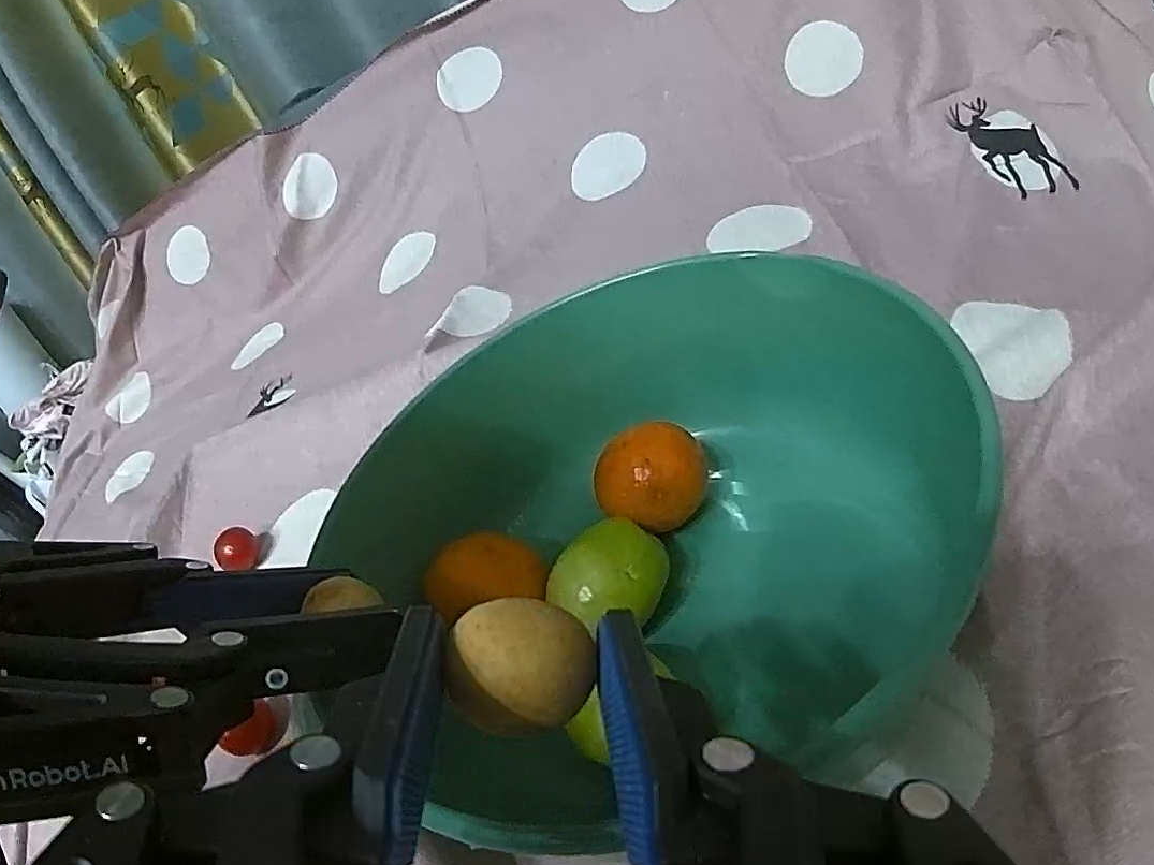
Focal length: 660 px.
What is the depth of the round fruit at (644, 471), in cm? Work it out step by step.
Actual size ≈ 4.1 cm
Edge pixels: (599, 455), (705, 493)
Size in the image = √((705 − 599)² + (493 − 455)²) = 113 px
Distance = focal length × actual size / size in the image = 660 × 4.1 / 113 = 23.9 cm
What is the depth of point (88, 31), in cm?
76.1
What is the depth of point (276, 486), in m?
0.41
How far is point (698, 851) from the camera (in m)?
0.07
